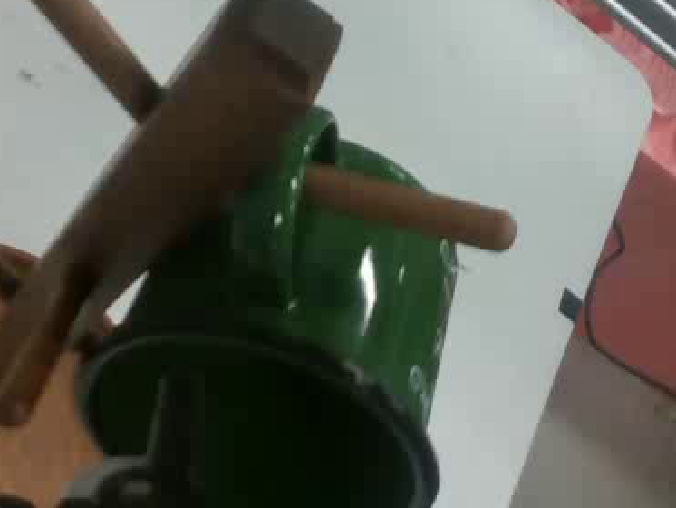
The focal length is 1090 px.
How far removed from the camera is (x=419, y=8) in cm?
68.8

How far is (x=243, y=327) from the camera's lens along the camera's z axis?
23.7 cm

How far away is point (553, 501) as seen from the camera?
1.34 meters

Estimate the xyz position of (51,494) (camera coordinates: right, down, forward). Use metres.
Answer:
(-0.120, 0.101, 0.462)

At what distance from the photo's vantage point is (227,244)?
0.25 m

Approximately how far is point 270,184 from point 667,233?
1067mm

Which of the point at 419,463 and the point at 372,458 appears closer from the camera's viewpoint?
the point at 419,463

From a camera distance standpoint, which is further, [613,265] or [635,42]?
[613,265]

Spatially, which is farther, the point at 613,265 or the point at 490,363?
the point at 613,265

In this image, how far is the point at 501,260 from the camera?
642 millimetres

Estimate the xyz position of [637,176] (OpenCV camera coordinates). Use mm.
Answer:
(317, -83, 1185)

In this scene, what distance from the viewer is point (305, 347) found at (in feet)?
0.78

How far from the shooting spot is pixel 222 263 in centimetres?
24.8

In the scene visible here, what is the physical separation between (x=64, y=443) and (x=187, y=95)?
0.30m

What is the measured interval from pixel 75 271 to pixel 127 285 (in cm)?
1.4

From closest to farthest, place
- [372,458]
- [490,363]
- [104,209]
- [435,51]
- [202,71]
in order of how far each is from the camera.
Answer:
1. [202,71]
2. [104,209]
3. [372,458]
4. [490,363]
5. [435,51]

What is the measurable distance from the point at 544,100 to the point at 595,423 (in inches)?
31.07

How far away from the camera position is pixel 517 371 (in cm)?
61.7

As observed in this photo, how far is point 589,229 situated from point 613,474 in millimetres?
788

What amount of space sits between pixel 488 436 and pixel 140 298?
364mm

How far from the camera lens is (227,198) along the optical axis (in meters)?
0.24

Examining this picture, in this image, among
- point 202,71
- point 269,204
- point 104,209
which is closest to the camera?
point 202,71

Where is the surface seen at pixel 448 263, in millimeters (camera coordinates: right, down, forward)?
(29, 3, 290)
